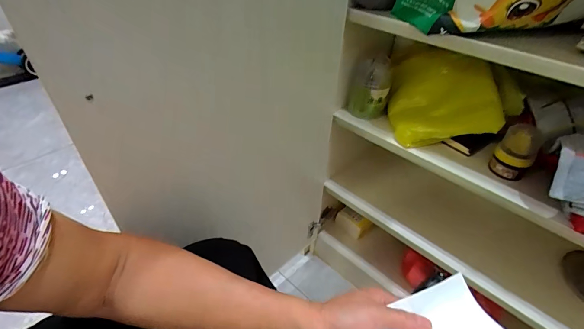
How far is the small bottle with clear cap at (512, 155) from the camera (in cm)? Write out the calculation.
Opposite edges: (533, 125), (499, 177)
Actual size ≈ 10.0 cm
Size in the image = √((533 - 499)² + (177 - 125)²) = 62 px
Focal length ≈ 310 px
Distance from the camera = focal length · actual size / size in the image = 310 · 10.0 / 62 = 50.0 cm
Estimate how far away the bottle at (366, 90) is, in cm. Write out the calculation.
Opposite edges: (380, 54), (364, 119)
Actual size ≈ 14.0 cm
Size in the image = √((380 - 364)² + (119 - 54)²) = 67 px
Distance from the camera = focal length · actual size / size in the image = 310 · 14.0 / 67 = 64.8 cm
